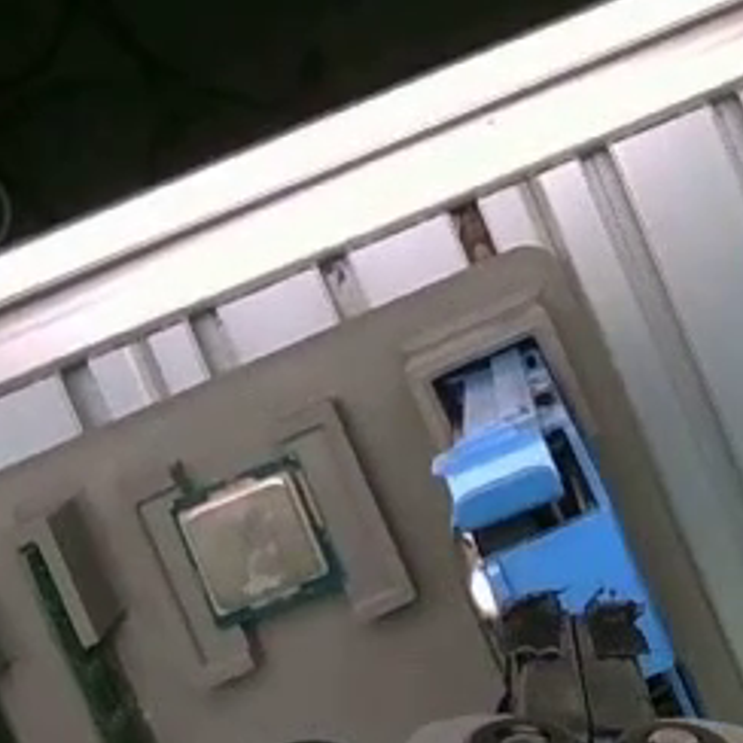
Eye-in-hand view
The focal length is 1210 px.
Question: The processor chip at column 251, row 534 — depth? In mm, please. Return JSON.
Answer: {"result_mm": 318}

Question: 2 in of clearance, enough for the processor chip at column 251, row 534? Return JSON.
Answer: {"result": true}

